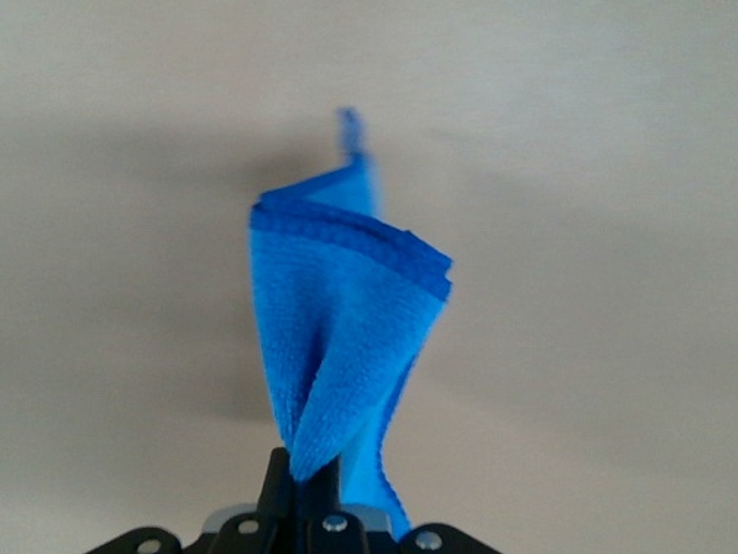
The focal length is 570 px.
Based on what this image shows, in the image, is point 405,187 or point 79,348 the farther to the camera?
point 79,348

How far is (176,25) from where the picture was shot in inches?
12.74

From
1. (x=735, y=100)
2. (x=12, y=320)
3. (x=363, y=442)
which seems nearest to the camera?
(x=363, y=442)

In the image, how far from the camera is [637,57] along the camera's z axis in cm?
31.8

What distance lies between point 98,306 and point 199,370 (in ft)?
0.264

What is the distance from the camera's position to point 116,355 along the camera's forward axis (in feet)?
1.256

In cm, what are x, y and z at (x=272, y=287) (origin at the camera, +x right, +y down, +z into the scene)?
(-2.6, 0.3, 15.0)

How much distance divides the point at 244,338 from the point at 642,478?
28.4 cm

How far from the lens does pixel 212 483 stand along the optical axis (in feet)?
1.340

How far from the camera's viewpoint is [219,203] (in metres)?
0.351

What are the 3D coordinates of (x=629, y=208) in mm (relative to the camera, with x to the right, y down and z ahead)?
(154, -41, 341)

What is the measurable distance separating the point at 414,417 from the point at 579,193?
17.8cm

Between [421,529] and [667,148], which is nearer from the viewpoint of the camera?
[421,529]

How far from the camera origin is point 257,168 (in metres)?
0.344

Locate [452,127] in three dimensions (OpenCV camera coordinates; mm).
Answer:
(49, -88, 334)

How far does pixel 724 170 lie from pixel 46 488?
51.1cm

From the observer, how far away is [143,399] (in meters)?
0.391

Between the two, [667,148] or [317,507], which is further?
[667,148]

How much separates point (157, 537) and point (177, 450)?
12.45 inches

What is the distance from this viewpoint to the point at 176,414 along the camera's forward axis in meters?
0.393

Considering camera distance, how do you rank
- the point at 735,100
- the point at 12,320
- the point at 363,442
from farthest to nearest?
the point at 12,320
the point at 735,100
the point at 363,442

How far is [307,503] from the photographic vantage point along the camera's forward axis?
132mm

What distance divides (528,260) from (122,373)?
0.928 feet
